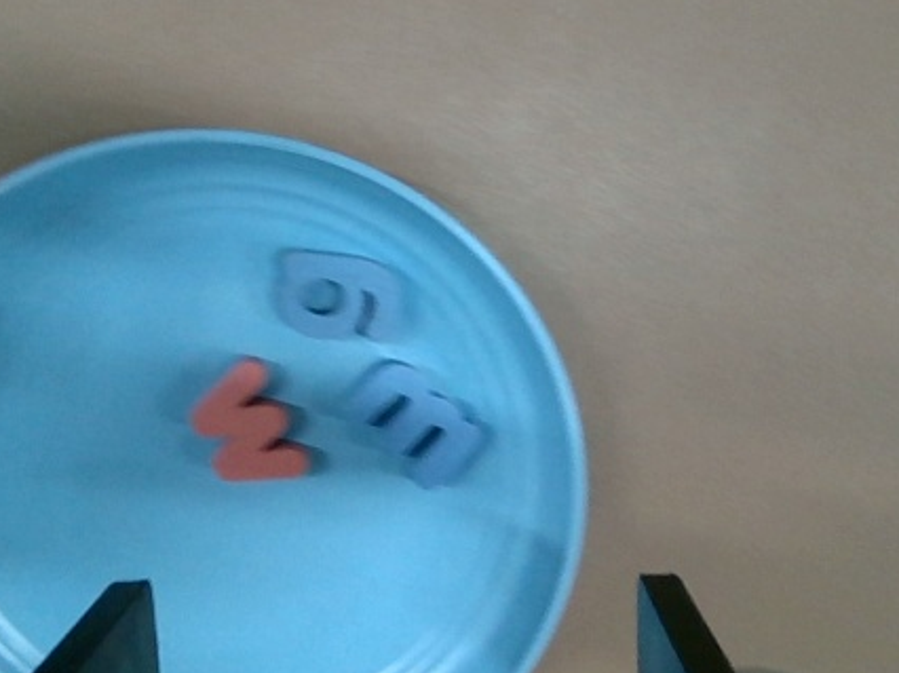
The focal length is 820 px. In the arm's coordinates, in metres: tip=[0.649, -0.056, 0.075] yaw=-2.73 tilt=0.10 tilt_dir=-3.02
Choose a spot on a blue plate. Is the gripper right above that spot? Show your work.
Blue plate: at (355, 614)
Where the gripper would land: (387, 460)
Offset right in the picture ≈ -0.011 m
Offset up in the picture ≈ -0.048 m
Picture right, in the arm's axes = (cos(yaw), sin(yaw)) = (cos(-2.73), sin(-2.73)) = (-0.916, -0.400)
Picture up, in the arm's axes = (-sin(yaw), cos(yaw)) = (0.400, -0.916)
Move = offset right × picture right + offset up × picture up = -0.011 × (-0.916, -0.400) + (-0.048) × (0.400, -0.916) = (-0.009, 0.048) m
Goal = tip + move = (0.649, -0.056) + (-0.009, 0.048) = (0.640, -0.008) m
Length of the move = √((-0.009)² + 0.048²) = 0.049 m
Lined up (within 0.02 m)? 0.049 ≥ 0.02, so no
